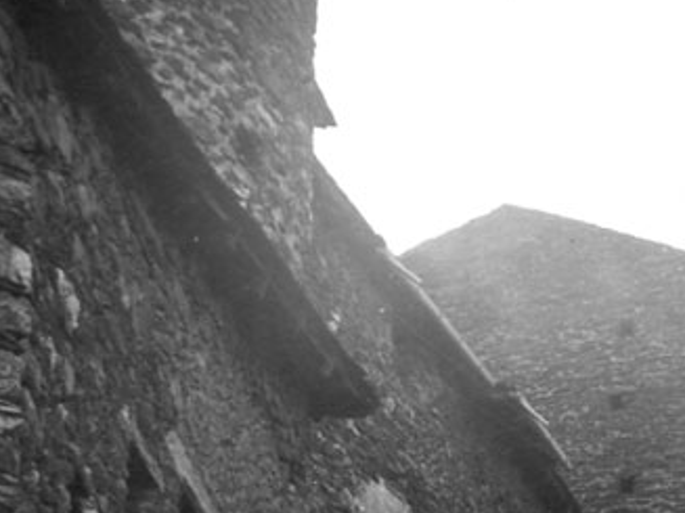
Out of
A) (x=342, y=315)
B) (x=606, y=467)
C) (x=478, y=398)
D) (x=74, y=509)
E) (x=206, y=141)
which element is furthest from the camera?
(x=606, y=467)

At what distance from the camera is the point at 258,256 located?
9918 millimetres

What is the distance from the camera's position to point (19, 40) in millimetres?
7673

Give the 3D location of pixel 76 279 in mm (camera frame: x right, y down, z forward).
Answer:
(-1103, 98, 7843)

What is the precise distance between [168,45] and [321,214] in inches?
127

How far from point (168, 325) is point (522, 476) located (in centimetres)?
999

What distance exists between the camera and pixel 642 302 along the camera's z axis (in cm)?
2339

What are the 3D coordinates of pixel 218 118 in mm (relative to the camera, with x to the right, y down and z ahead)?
(-727, -812, 11200)

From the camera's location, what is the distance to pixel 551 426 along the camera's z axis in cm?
2302

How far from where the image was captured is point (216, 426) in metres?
9.87

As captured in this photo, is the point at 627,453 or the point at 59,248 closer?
the point at 59,248

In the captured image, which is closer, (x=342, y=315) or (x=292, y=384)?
(x=292, y=384)

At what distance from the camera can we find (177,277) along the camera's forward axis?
943cm

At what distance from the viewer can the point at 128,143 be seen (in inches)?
342

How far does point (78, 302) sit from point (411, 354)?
329 inches

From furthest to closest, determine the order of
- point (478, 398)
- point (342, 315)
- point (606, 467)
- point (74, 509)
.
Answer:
point (606, 467), point (478, 398), point (342, 315), point (74, 509)

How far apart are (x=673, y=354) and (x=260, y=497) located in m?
13.2

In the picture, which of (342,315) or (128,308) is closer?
(128,308)

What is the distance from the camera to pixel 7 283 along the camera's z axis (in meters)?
7.05

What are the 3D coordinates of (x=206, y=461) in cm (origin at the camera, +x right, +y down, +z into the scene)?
(-70, 106, 965)

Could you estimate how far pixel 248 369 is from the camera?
1046 centimetres

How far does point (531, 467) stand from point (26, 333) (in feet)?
39.9

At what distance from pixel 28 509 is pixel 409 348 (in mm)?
9181
